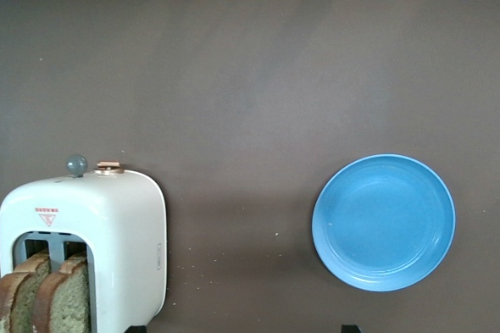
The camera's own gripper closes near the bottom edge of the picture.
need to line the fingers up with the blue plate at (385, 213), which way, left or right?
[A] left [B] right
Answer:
B
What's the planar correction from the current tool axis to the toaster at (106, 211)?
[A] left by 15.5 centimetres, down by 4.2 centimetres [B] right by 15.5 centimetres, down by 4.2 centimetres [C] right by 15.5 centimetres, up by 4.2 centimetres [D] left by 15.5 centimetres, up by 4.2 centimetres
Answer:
D
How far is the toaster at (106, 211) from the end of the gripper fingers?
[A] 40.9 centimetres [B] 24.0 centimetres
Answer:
B
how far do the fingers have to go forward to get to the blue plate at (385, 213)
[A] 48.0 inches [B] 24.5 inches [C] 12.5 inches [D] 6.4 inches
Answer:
C
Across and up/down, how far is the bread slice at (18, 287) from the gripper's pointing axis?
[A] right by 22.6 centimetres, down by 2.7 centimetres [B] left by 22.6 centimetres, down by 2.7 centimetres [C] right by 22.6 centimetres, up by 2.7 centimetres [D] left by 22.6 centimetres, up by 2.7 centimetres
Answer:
B
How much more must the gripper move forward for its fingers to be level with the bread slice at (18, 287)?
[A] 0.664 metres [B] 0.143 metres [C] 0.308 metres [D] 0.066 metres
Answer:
B
